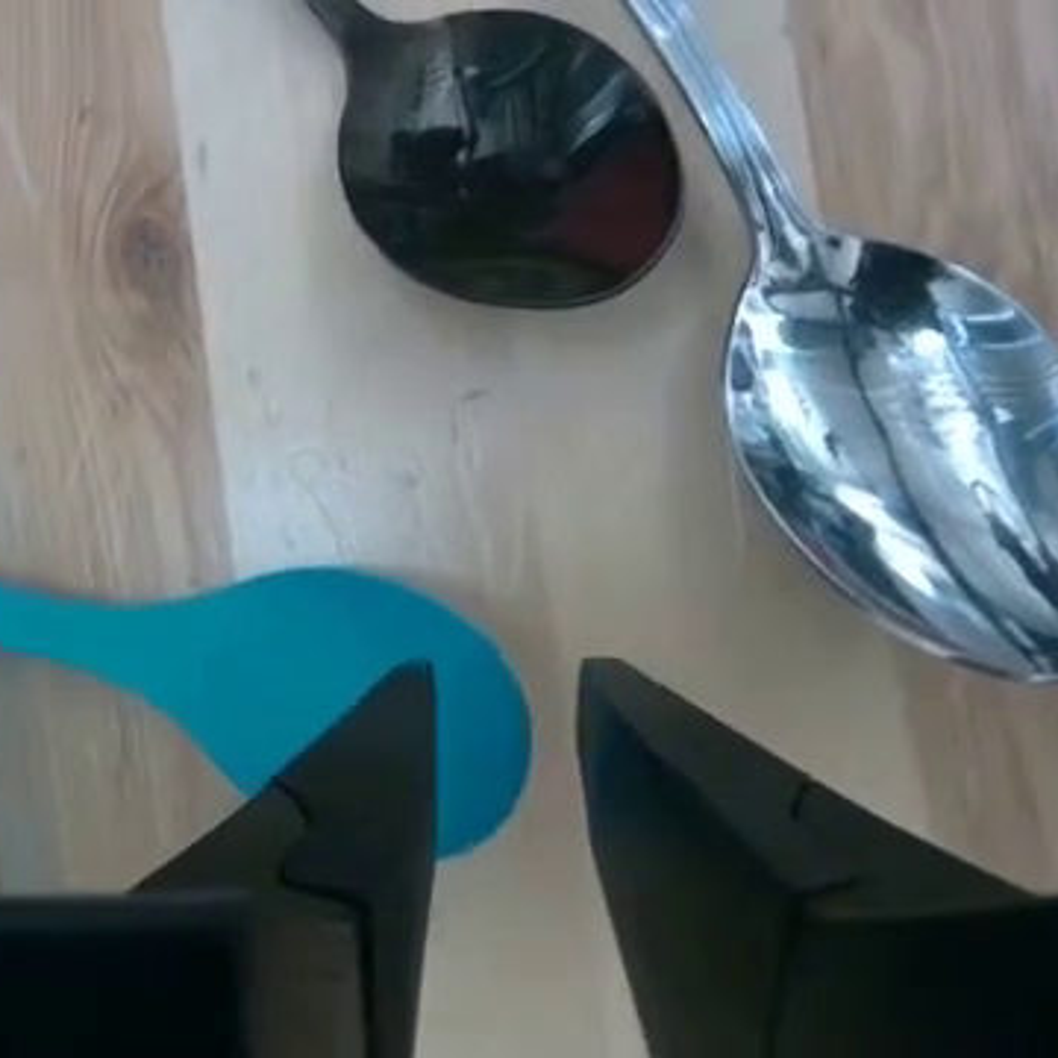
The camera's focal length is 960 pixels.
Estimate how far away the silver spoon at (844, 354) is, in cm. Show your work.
True span ≈ 3.2 cm
Edge pixels: (744, 463), (934, 258)
Span in pixels = √((934 - 744)² + (463 - 258)²) = 280 px
Depth = focal length × true span / span in pixels = 960 × 3.2 / 280 = 11.0 cm
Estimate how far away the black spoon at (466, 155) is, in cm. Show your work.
True span ≈ 4.4 cm
Edge pixels: (338, 147), (681, 170)
Span in pixels = √((681 - 338)² + (170 - 147)²) = 344 px
Depth = focal length × true span / span in pixels = 960 × 4.4 / 344 = 12.3 cm
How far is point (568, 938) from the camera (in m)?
0.13
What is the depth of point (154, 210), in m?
0.14
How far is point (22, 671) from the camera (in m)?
0.14
